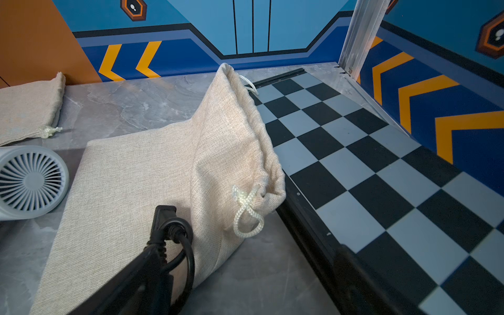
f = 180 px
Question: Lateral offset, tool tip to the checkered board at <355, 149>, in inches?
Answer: 4.4 in to the right

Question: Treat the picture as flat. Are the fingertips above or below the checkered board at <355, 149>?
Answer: Below

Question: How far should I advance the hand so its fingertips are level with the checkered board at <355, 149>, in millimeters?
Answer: Approximately 103 mm

